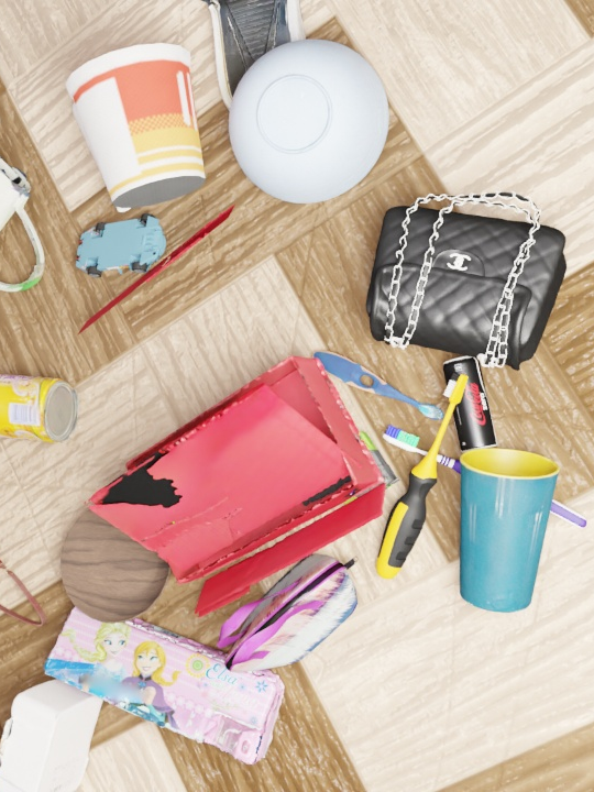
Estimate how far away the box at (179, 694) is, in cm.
96.3
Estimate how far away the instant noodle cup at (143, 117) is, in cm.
97.9
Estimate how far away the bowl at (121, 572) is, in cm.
99.8
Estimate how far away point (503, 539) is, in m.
0.80
